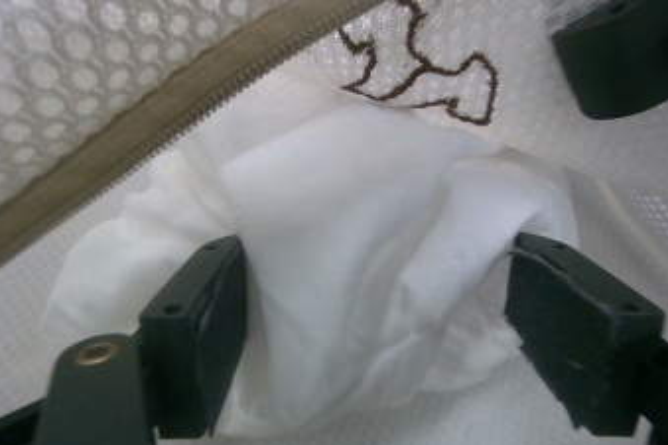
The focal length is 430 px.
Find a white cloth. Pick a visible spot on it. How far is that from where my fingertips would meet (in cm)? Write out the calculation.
Where the fingertips would meet: at (375, 264), depth: about 11.4 cm
White cloth: at (365, 294), depth: about 9.0 cm
Forward = object depth - fingertip depth = 9.0 - 11.4 = -2.4 cm
Right of the fingertips: about -0.4 cm
Down from the fingertips: about 0.5 cm
Straight-line distance = sqrt(forward^2 + right^2 + down^2) = sqrt((-2.4)^2 + (-0.4)^2 + 0.5^2) = 2.5 cm
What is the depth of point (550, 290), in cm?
8.3
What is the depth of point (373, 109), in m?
0.094
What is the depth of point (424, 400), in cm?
15.0
